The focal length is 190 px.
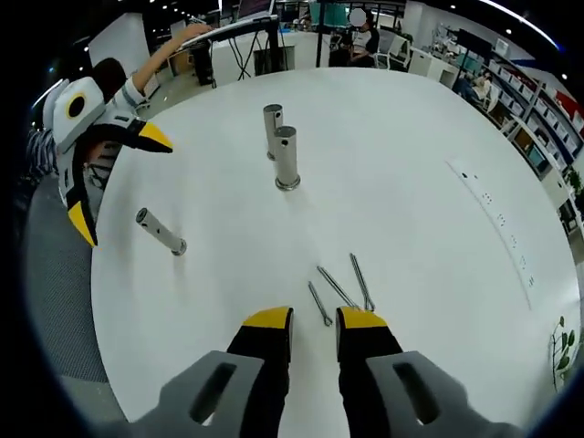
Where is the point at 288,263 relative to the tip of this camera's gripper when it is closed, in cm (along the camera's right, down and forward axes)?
(-1.6, -2.9, 3.4)

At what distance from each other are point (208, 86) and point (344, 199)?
3.303m

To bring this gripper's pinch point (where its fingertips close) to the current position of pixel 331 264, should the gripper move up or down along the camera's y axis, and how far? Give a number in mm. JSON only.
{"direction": "up", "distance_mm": 28}

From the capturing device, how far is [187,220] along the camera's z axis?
0.179 m

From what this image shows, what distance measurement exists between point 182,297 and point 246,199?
0.117 m

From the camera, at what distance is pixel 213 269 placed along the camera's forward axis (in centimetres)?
15.5

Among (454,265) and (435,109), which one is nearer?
(454,265)

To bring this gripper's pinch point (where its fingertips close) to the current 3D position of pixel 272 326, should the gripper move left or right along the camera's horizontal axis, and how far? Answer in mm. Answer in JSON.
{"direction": "left", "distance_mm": 20}

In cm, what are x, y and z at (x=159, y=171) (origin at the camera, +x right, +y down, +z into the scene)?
(-21.4, -7.8, 22.0)

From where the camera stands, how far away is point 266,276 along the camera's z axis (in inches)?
6.07

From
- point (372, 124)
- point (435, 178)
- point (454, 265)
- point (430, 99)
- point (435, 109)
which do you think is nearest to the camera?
point (454, 265)

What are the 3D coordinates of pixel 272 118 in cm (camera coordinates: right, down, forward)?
(-3.1, -10.5, 17.1)

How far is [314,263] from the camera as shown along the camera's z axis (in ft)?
0.525

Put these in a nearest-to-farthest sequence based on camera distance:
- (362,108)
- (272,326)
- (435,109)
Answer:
(272,326)
(362,108)
(435,109)

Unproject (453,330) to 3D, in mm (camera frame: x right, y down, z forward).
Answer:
(145, 103, 122)

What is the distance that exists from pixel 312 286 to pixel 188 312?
112mm

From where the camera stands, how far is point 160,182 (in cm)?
20.8

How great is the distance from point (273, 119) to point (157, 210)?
0.565ft

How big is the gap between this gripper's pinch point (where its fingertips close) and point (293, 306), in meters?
0.021

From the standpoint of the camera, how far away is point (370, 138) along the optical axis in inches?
9.71

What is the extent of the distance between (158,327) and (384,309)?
0.206 meters

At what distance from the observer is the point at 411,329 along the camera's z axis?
0.128m

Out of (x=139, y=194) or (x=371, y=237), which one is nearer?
(x=371, y=237)

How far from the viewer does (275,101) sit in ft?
0.987

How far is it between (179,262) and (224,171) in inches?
4.62

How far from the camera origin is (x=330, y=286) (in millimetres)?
150

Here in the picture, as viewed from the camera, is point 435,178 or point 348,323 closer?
point 348,323
